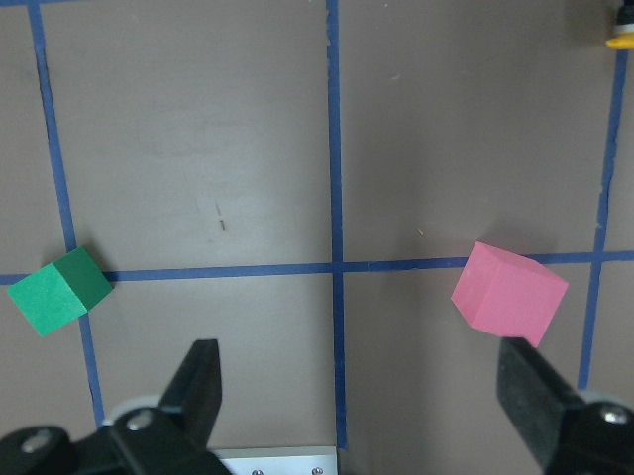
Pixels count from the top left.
Looking down the gripper's axis, the fingertips are behind the pink cube seen at column 507, row 296 by 20 cm.
The side-to-side move that centers the gripper on the pink cube seen at column 507, row 296 is 13 cm right.
